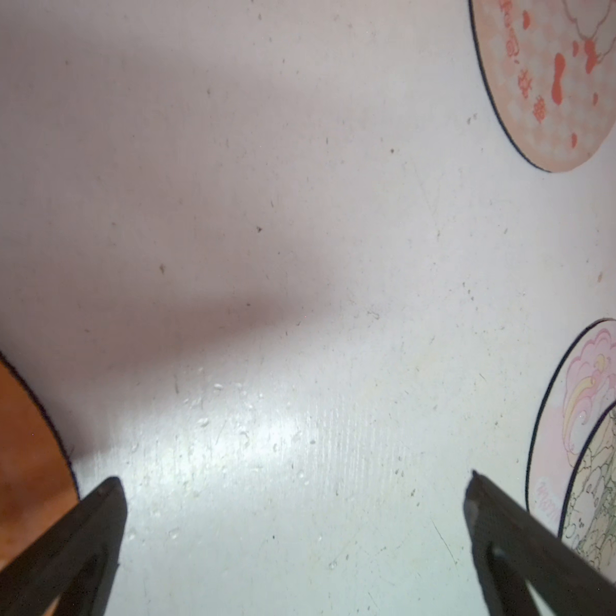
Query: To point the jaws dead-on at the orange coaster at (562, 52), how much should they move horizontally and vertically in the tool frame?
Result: 6.2 inches right, then 4.7 inches up
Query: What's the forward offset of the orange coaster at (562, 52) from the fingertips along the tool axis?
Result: 7.0 inches
